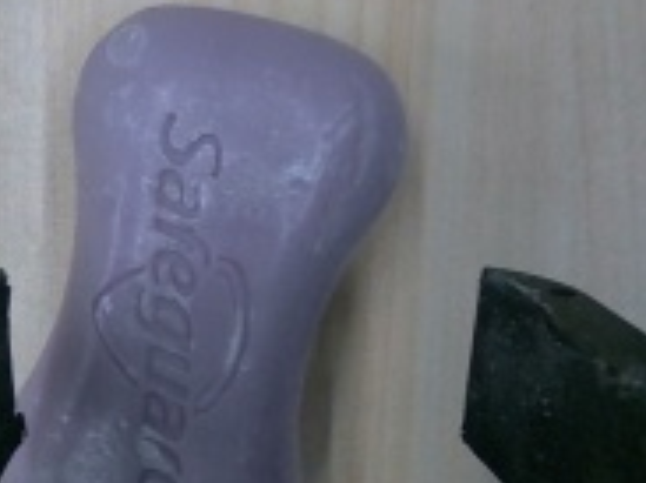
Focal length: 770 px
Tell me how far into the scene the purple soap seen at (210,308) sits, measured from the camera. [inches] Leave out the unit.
4.2
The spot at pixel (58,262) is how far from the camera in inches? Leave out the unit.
5.3
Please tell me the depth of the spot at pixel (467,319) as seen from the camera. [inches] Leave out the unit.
5.6
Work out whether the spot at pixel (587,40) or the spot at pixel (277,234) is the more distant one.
spot at pixel (587,40)
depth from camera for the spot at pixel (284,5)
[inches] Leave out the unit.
5.4
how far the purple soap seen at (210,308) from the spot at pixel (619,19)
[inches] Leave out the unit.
3.5
